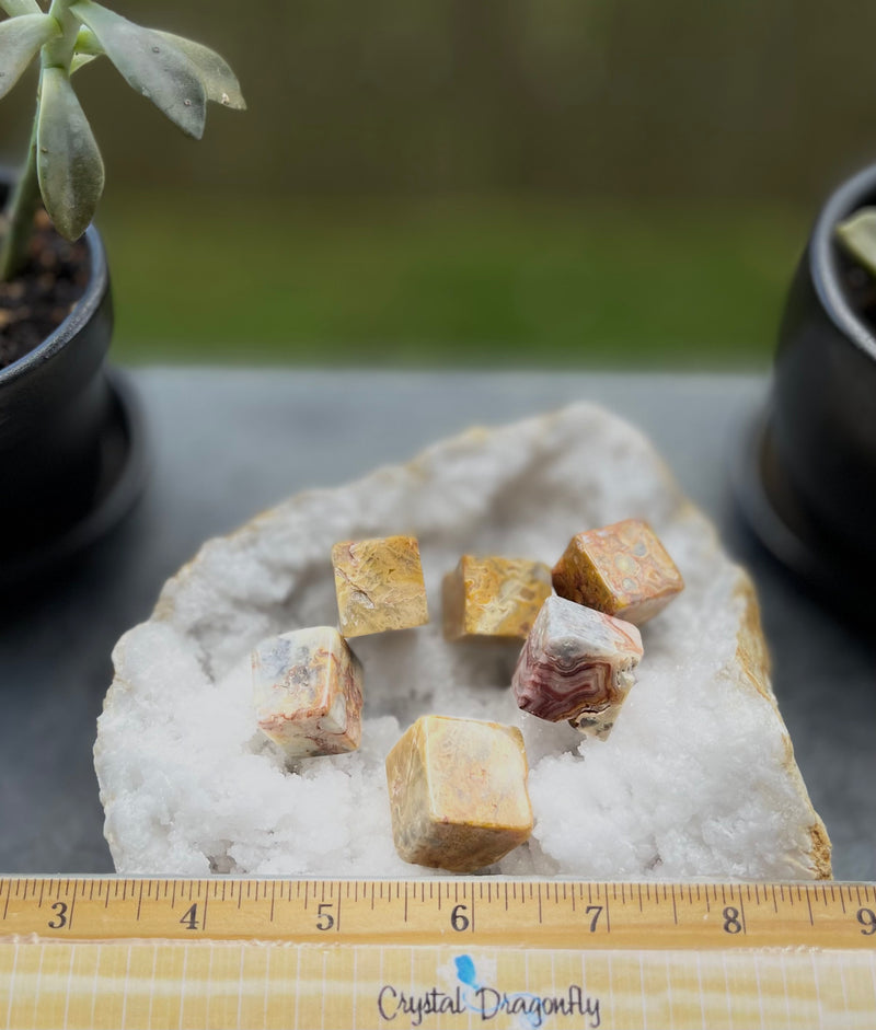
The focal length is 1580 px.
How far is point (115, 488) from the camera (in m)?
0.44
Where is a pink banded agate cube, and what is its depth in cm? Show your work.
Location: (576, 667)
Edge pixels: (568, 720), (587, 608)
Apparent span = √((587 − 568)² + (720 − 608)²) = 114 px
Actual span ≈ 2.6 cm
Distance = focal length × actual span / apparent span = 1580 × 2.6 / 114 = 36.0 cm
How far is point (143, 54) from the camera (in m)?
0.35
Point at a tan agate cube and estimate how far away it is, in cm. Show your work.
Location: (458, 793)
Edge pixels: (457, 871), (460, 719)
Apparent span = √((460 − 457)² + (871 − 719)²) = 152 px
Actual span ≈ 3.4 cm
Distance = focal length × actual span / apparent span = 1580 × 3.4 / 152 = 35.3 cm
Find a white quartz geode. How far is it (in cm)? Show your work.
Location: (581, 793)
Edge pixels: (105, 699), (768, 678)
Apparent span = √((768 − 105)² + (699 − 678)²) = 663 px
Actual span ≈ 15.6 cm
Distance = focal length × actual span / apparent span = 1580 × 15.6 / 663 = 37.2 cm
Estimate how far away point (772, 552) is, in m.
0.45
